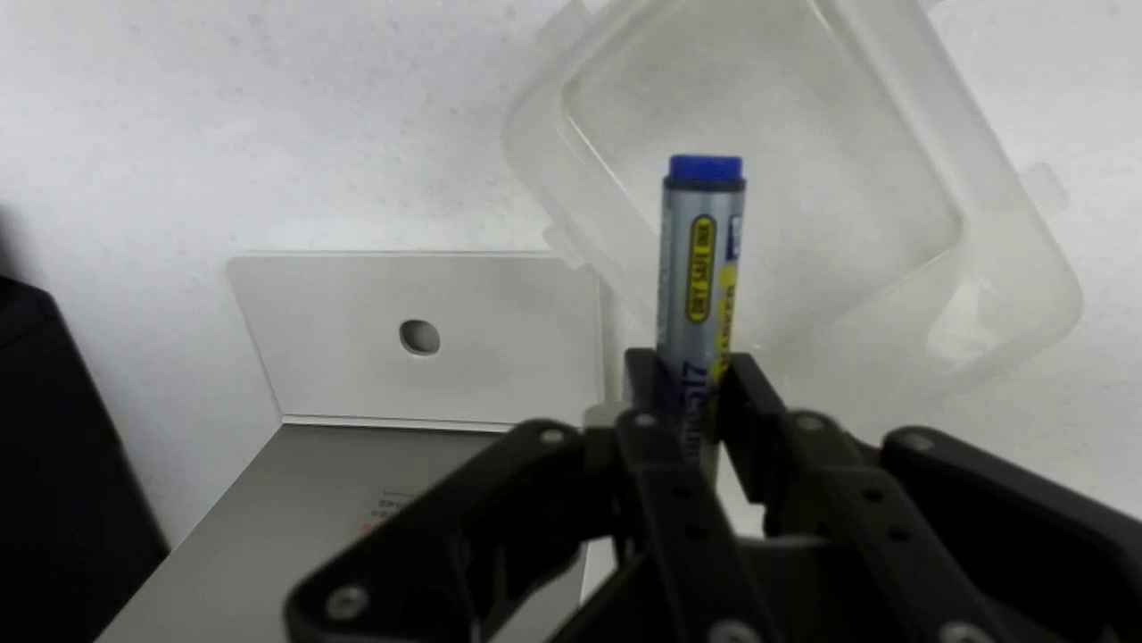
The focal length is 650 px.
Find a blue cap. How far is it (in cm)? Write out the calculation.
Position in the image: (691, 168)
Endpoints: (669, 167), (741, 167)
Size in the image = 741 - 669 = 72 px
True size ~ 1.6 cm
Distance from the camera = focal length * true size / size in the image = 650 * 1.6 / 72 = 14.4 cm
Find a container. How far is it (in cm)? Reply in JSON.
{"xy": [910, 287], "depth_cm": 29.4}
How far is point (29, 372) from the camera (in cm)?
35.8
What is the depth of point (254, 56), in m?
0.29
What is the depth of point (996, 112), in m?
0.26
